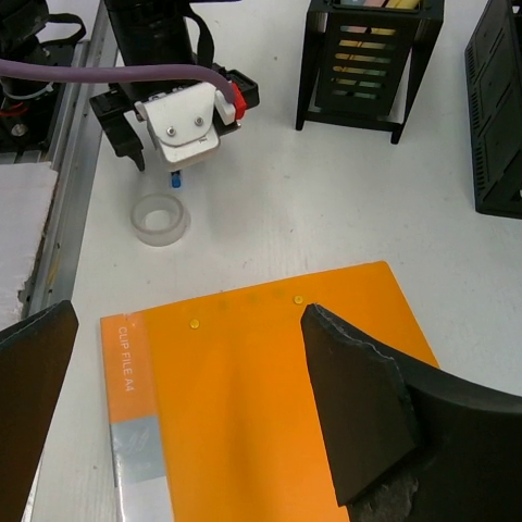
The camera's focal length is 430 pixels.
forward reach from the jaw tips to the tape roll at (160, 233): 7.4 in
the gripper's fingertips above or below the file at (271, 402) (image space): above
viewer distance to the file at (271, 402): 12.2 in
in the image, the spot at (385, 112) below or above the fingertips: above
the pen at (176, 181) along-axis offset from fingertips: 10.3 in
